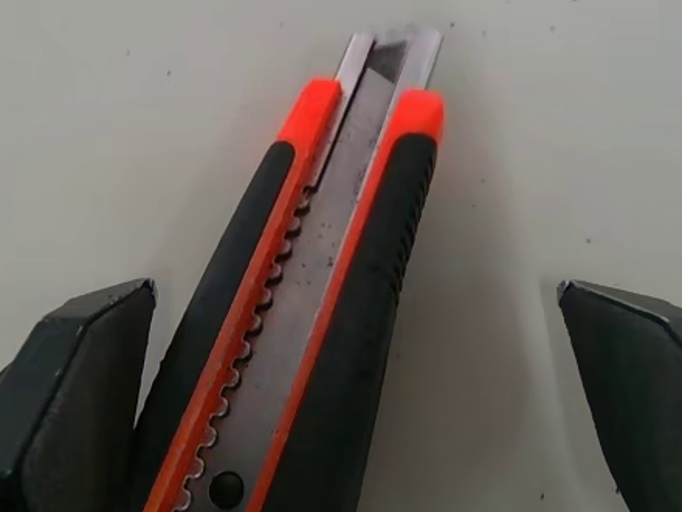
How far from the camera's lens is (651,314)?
0.079 m

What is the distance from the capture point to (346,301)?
8.5 centimetres

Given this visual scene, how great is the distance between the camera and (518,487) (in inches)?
3.63

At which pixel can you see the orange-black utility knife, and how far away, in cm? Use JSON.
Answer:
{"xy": [304, 363], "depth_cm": 8.3}

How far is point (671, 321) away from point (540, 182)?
45mm

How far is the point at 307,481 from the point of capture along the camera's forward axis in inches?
2.91

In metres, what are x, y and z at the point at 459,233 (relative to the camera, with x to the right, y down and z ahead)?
(0.021, -0.004, 0.111)

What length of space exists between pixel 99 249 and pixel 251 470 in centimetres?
5.3

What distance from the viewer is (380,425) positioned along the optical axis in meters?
0.097

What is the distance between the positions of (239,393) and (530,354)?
4.9cm

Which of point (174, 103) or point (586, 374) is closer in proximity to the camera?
point (586, 374)

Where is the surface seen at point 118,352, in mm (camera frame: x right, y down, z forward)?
(-30, 13, 81)

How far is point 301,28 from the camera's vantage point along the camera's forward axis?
13.1cm

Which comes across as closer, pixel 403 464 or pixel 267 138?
pixel 403 464

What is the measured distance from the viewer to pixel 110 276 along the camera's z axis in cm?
10.7

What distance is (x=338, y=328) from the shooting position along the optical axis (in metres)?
0.083

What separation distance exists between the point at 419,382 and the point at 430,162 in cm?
3.6

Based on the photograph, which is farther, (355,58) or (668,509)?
(355,58)
